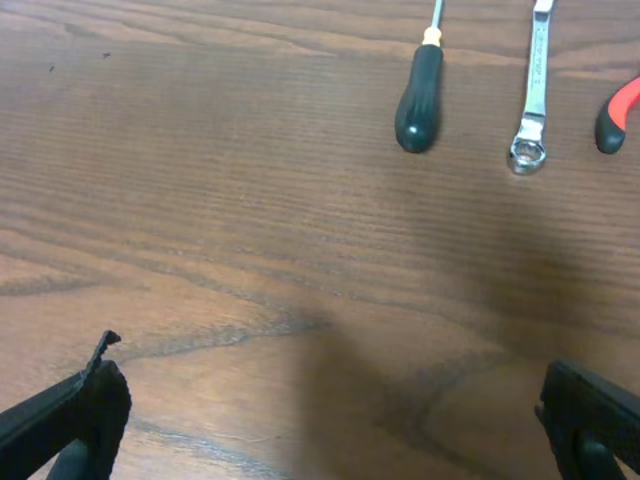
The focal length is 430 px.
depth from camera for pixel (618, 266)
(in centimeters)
19.6 centimeters

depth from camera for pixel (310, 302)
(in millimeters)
202 millimeters

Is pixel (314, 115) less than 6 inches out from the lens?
No

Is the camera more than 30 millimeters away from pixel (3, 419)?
Yes

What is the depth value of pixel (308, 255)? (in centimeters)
21.4 centimeters

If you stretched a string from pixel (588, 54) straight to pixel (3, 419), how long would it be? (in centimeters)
32.9 centimeters

